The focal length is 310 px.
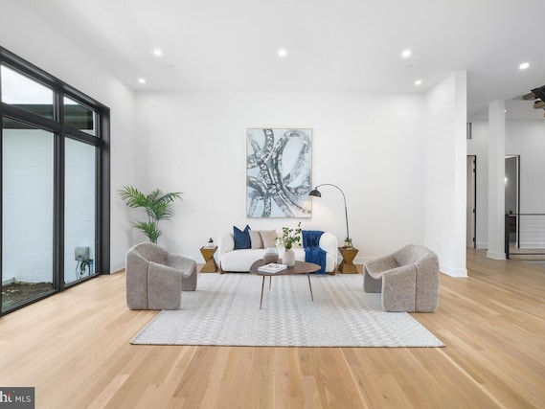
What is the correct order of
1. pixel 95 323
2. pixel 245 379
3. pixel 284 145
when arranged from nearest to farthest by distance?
pixel 245 379 → pixel 95 323 → pixel 284 145

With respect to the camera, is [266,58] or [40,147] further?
[266,58]

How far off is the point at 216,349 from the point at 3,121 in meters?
3.32

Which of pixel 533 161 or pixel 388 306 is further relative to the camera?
pixel 533 161

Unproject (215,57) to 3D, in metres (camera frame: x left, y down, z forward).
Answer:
(0.88, -2.24, 4.79)

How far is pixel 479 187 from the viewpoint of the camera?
8.35 meters

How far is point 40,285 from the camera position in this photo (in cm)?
400

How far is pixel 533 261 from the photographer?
6.63 metres

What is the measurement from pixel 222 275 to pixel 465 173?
442 centimetres

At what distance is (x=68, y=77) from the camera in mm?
4335

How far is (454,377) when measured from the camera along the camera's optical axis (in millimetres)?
2170

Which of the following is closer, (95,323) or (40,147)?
(95,323)

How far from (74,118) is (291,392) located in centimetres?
473

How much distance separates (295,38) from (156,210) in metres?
3.79

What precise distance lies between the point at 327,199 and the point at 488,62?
134 inches

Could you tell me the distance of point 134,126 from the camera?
246 inches

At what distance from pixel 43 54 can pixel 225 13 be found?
2.31 metres

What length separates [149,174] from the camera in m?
6.25

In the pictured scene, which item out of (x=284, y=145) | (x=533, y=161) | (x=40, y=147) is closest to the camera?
(x=40, y=147)

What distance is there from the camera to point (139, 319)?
3.29 m

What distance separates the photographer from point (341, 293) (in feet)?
13.9

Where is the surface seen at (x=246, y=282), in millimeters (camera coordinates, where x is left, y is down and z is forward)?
(401, 1210, 4882)

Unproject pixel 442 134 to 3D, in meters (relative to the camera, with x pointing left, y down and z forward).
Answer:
(-3.04, -1.24, 5.54)
